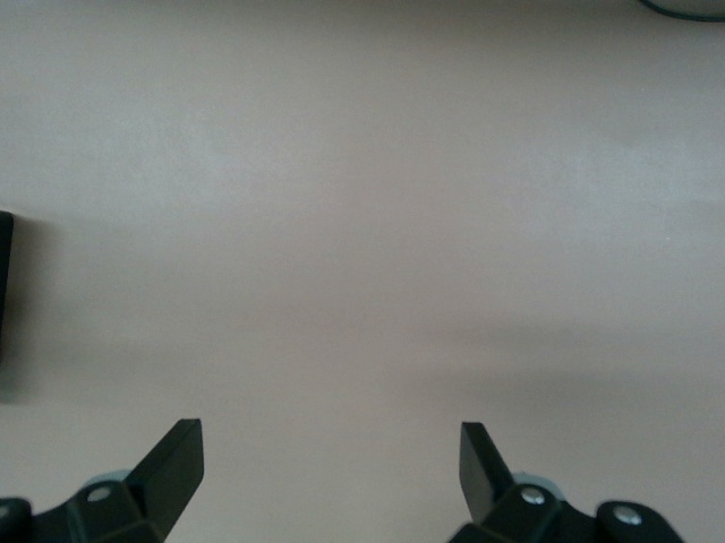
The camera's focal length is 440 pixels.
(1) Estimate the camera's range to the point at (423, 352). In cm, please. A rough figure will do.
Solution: 59
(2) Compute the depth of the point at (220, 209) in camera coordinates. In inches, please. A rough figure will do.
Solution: 22
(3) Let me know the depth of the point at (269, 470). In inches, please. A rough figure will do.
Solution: 24
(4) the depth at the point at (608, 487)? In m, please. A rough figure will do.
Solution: 0.61
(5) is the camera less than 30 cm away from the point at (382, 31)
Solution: No.
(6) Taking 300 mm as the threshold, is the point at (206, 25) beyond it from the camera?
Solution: Yes.
